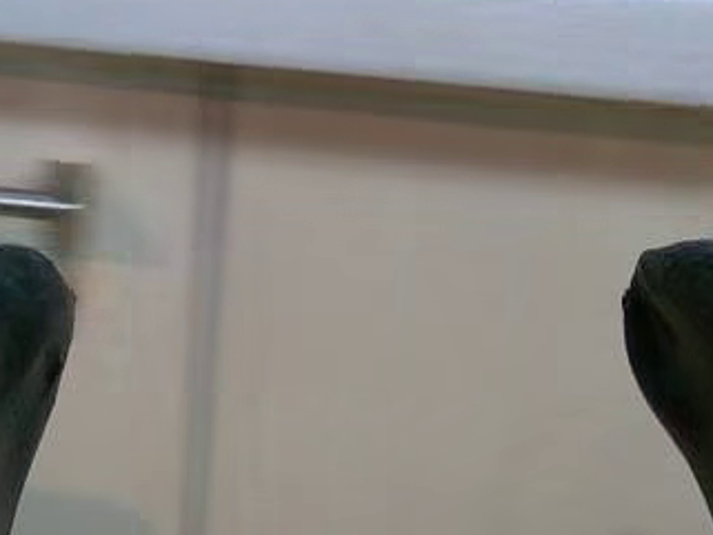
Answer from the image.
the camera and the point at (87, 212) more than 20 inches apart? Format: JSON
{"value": false}
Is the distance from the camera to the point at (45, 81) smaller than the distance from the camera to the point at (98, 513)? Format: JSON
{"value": true}
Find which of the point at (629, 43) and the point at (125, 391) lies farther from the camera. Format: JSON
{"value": "point at (125, 391)"}
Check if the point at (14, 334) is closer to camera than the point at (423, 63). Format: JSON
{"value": true}
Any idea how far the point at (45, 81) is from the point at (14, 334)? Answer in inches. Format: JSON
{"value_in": 8.9}
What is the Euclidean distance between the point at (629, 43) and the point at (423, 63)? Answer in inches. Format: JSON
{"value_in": 2.5}
